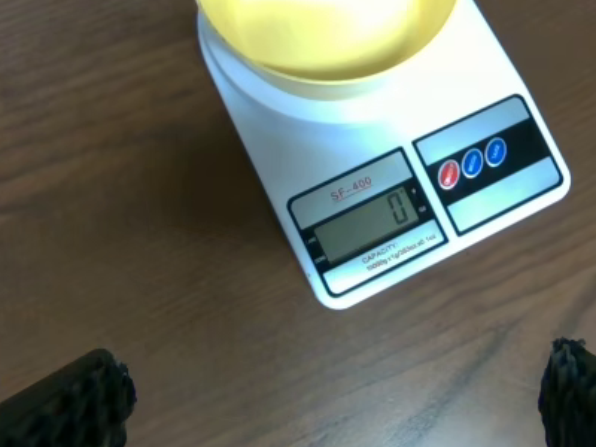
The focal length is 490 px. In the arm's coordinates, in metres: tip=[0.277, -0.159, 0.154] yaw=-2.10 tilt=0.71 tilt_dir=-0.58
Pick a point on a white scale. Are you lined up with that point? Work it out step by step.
White scale: pixel (403, 169)
Spot straight below the gripper: (324, 351)
Offset right in the image: about 0.039 m
Offset up in the image: about 0.091 m
Image right, in the arm's axes = (cos(yaw), sin(yaw)) = (cos(-2.10), sin(-2.10)) = (-0.505, -0.863)
Image up, in the arm's axes = (-sin(yaw), cos(yaw)) = (0.863, -0.505)
Move = offset right * image right + offset up * image up = 0.039 * (-0.505, -0.863) + 0.091 * (0.863, -0.505) = (0.059, -0.080) m
Target = tip + move = (0.277, -0.159) + (0.059, -0.080) = (0.336, -0.239) m
Distance to move = sqrt(0.059^2 + (-0.080)^2) = 0.099 m
Lined up (within 0.02 m)? 0.099 >= 0.02, so no
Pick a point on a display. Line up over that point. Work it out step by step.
Display: pixel (386, 215)
Spot straight below the gripper: (324, 351)
Offset right in the image: about 0.031 m
Offset up in the image: about 0.068 m
Image right, in the arm's axes = (cos(yaw), sin(yaw)) = (cos(-2.10), sin(-2.10)) = (-0.505, -0.863)
Image up, in the arm's axes = (-sin(yaw), cos(yaw)) = (0.863, -0.505)
Move = offset right * image right + offset up * image up = 0.031 * (-0.505, -0.863) + 0.068 * (0.863, -0.505) = (0.043, -0.061) m
Target = tip + move = (0.277, -0.159) + (0.043, -0.061) = (0.320, -0.220) m
Distance to move = sqrt(0.043^2 + (-0.061)^2) = 0.075 m
Already lined up (within 0.02 m)? 0.075 >= 0.02, so no
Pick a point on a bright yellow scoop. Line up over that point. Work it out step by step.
Bright yellow scoop: pixel (327, 6)
Spot straight below the gripper: (324, 351)
Offset right in the image: about -0.002 m
Offset up in the image: about 0.172 m
Image right, in the arm's axes = (cos(yaw), sin(yaw)) = (cos(-2.10), sin(-2.10)) = (-0.505, -0.863)
Image up, in the arm's axes = (-sin(yaw), cos(yaw)) = (0.863, -0.505)
Move = offset right * image right + offset up * image up = -0.002 * (-0.505, -0.863) + 0.172 * (0.863, -0.505) = (0.149, -0.085) m
Target = tip + move = (0.277, -0.159) + (0.149, -0.085) = (0.426, -0.244) m
Distance to move = sqrt(0.149^2 + (-0.085)^2) = 0.172 m
Already lined up (within 0.02 m)? 0.172 >= 0.02, so no
